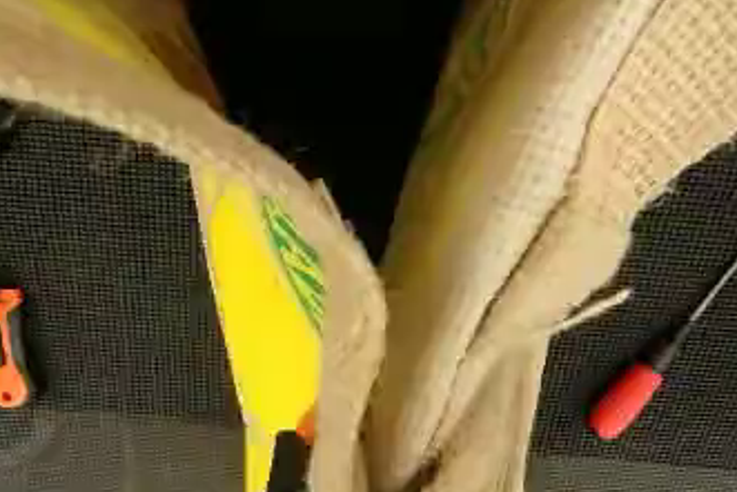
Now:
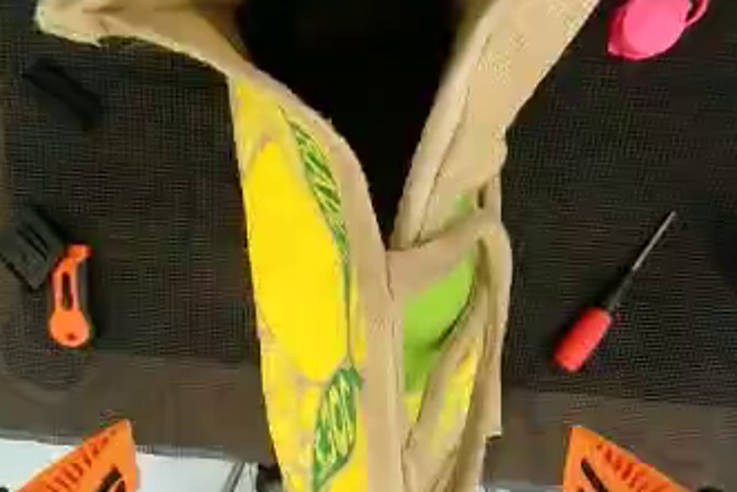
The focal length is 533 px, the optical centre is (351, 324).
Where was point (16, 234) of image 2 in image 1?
out of view
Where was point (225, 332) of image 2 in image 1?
[192, 390]
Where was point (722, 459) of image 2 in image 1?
out of view
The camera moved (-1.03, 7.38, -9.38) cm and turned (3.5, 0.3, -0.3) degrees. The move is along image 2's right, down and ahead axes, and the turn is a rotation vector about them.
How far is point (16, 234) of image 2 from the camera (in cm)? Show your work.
In image 1: out of view, so can't triangulate
Depth by eye ≈ 50.4 cm
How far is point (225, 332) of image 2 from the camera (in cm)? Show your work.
In image 1: (192, 390)
Lens distortion: small
With the camera's turn undone = (192, 390) rotated by (-3.5, -0.3, 0.3) degrees = (187, 423)
Disparity in y = 423 - 332 = 91 px
Pixels from centre = 423 - 324 = 99 px
Depth = (focal length · move down - pixels from centre · move ahead) / disparity = (533 · 7.38 - 99 · (-9.38)) / 91 = (3933.54 - (-928.62)) / 91 = 4862.16 / 91 = 53.4 cm
